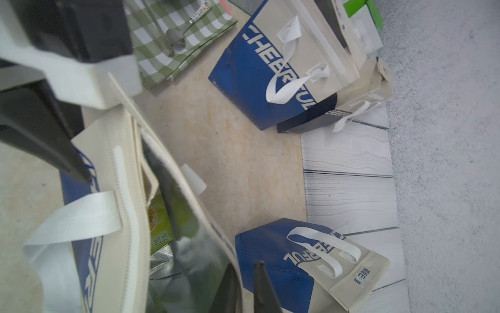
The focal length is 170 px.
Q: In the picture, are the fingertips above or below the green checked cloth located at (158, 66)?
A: below
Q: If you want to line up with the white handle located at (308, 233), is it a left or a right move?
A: right
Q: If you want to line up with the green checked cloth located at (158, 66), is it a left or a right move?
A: left
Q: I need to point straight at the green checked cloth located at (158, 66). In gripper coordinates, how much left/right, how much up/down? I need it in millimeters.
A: 172 left, then 97 up
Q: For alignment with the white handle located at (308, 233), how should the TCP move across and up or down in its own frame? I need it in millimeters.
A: 131 right, then 203 down
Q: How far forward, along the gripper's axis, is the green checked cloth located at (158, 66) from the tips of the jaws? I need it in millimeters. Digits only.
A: 316
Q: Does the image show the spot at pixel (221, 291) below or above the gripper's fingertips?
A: below
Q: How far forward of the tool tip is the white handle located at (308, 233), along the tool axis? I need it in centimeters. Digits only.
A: 21.9
